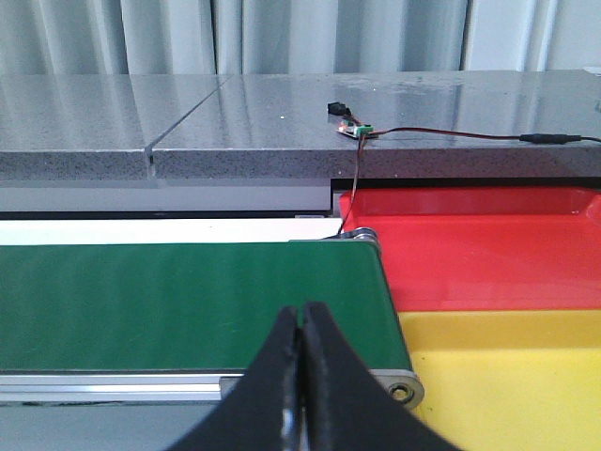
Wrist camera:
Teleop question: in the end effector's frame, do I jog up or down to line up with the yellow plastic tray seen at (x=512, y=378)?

Down.

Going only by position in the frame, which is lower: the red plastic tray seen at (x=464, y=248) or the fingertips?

The fingertips.

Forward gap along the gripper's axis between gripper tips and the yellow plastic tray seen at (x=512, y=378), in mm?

184 millimetres.

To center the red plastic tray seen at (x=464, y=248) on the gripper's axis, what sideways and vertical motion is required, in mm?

Right: 182 millimetres, down: 148 millimetres.

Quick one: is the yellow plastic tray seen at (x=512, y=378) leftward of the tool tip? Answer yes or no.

No.

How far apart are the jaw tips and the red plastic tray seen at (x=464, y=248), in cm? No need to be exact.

45 centimetres.

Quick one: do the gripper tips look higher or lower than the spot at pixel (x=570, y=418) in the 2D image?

Higher.

